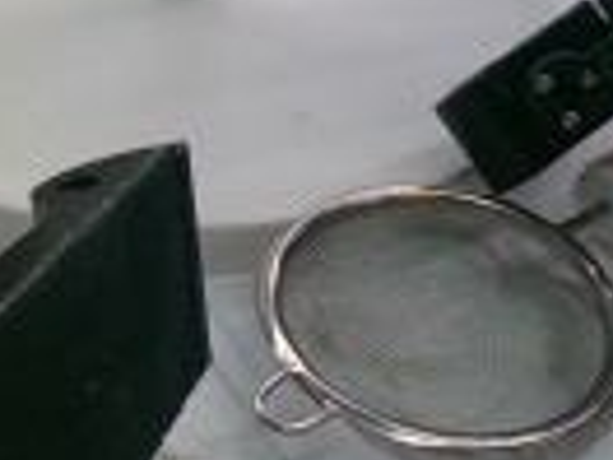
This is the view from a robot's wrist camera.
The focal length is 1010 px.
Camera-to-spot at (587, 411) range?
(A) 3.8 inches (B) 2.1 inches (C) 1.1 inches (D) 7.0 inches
D
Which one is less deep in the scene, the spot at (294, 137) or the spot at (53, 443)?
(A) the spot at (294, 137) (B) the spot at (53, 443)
B
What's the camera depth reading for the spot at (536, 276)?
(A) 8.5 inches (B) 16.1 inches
A
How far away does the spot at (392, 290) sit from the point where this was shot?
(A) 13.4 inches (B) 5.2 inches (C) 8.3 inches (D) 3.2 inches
C
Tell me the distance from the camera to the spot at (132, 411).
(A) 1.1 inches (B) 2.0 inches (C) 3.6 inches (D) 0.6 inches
C
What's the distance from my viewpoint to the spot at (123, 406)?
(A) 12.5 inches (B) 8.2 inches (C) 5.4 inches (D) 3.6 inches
D
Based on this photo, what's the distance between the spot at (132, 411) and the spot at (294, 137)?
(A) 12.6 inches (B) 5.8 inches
B
